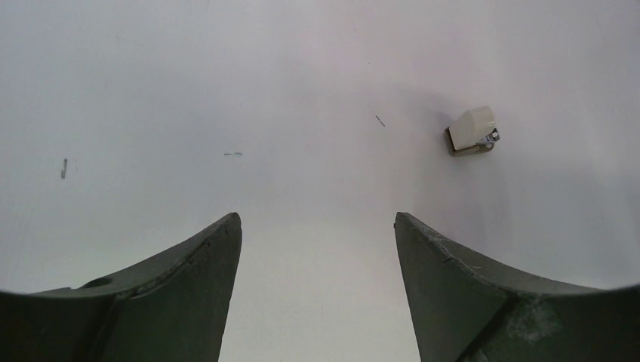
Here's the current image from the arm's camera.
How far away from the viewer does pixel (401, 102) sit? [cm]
About 31.1 cm.
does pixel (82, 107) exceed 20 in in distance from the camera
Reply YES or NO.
NO
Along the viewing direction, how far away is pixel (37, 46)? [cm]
The camera is 20.3 cm from pixel (37, 46).
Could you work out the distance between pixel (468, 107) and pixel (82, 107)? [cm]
Around 34.0 cm.
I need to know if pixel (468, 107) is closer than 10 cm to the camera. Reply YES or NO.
NO
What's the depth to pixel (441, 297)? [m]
0.094 m or so.
